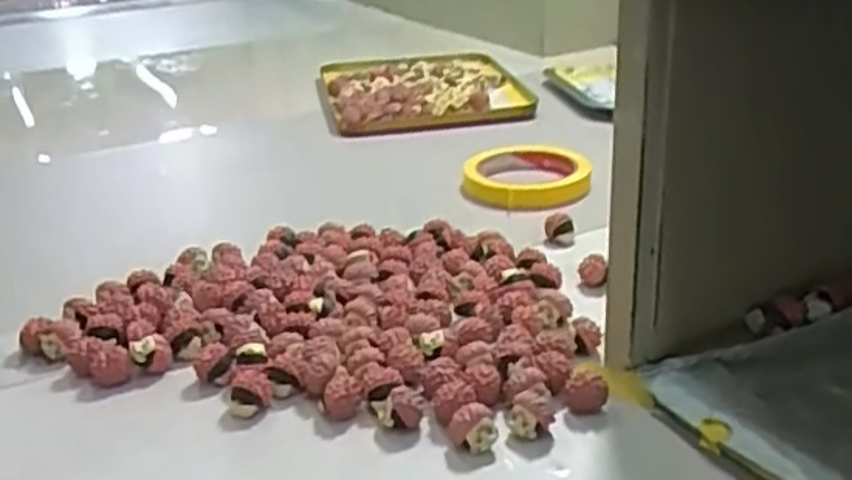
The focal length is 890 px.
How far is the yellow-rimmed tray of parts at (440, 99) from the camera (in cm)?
93.2
